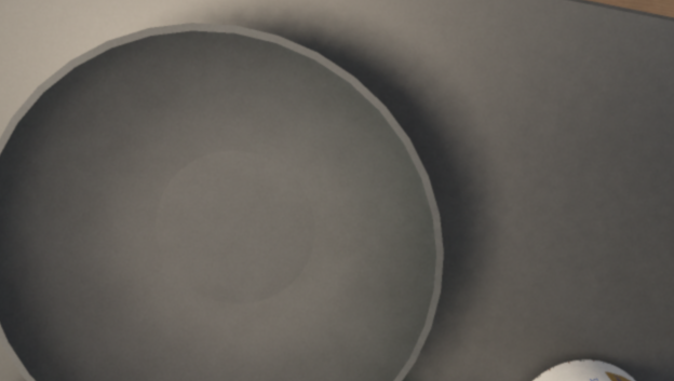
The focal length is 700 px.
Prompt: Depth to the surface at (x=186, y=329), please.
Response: 35.6cm

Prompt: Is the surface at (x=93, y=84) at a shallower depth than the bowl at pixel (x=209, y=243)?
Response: yes

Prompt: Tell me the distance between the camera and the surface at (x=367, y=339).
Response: 33.3cm

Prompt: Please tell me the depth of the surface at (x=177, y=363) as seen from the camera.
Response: 35.0cm

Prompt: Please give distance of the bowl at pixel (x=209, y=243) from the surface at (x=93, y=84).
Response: 9.4cm

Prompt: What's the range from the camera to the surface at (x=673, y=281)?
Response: 35.0cm

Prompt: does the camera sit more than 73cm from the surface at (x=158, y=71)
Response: no

